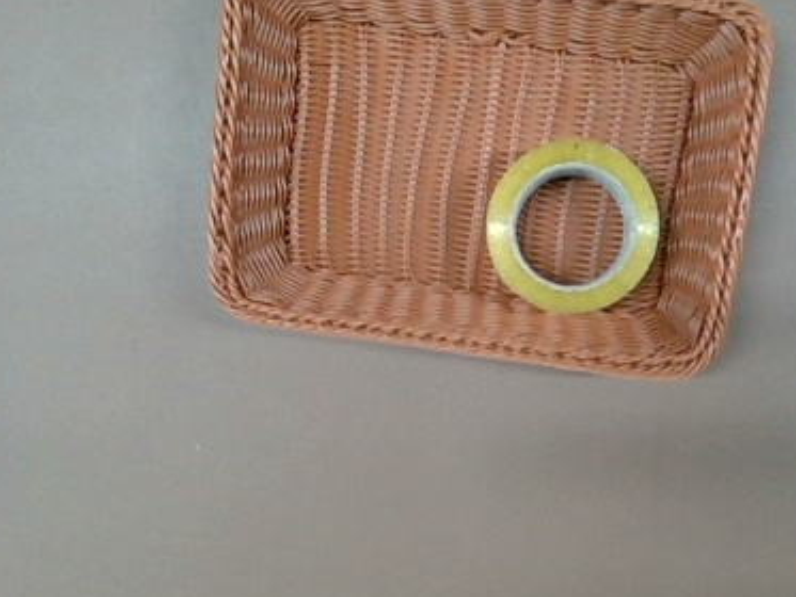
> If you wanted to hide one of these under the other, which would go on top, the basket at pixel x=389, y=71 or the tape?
the basket
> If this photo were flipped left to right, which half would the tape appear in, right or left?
left
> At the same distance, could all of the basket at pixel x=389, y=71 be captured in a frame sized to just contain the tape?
no
